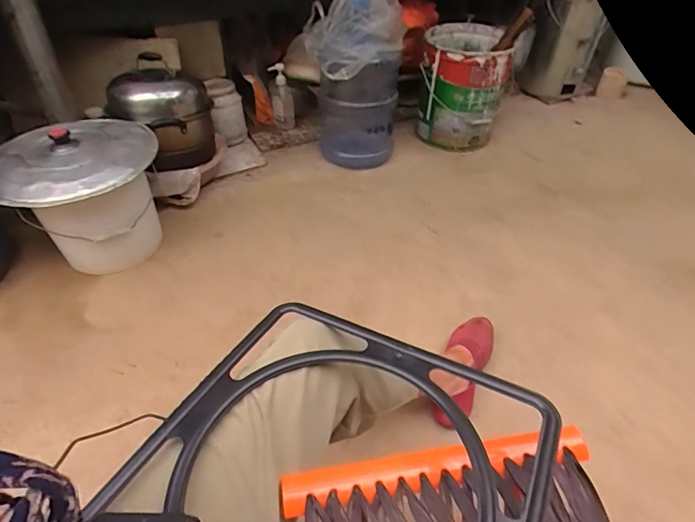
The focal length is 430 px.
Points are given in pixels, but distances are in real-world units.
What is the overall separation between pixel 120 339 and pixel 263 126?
995 millimetres

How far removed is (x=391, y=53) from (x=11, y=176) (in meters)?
0.953

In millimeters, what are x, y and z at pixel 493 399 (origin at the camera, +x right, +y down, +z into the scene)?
(266, 251, 782)

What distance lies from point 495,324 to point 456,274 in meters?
0.170

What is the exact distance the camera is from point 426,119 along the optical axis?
58.58 inches

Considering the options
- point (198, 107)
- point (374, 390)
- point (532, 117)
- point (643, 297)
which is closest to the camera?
point (374, 390)

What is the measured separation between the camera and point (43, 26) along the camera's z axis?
1.014 metres

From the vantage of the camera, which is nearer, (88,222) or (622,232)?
(88,222)

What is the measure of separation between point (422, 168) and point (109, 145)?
2.922 ft

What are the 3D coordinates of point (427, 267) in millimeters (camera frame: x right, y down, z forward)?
(205, 16, 1099)

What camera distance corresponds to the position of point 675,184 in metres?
1.308

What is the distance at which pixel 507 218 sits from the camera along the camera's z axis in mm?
1247

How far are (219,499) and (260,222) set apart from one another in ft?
2.655

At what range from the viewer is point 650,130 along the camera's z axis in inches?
61.00

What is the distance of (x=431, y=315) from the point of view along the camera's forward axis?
993 mm

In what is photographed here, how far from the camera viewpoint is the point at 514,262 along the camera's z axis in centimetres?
113.5

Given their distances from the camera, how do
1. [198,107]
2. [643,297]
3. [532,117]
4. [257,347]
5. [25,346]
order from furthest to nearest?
[532,117] > [198,107] > [643,297] > [25,346] > [257,347]

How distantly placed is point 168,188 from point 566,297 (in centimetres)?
108.9

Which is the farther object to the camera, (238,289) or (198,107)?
(198,107)

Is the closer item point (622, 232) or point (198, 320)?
point (198, 320)

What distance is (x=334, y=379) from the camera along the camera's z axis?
0.471 m

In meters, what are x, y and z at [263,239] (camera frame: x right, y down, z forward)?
(-0.213, -0.056, 1.089)

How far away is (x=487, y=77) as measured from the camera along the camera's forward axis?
1319 millimetres
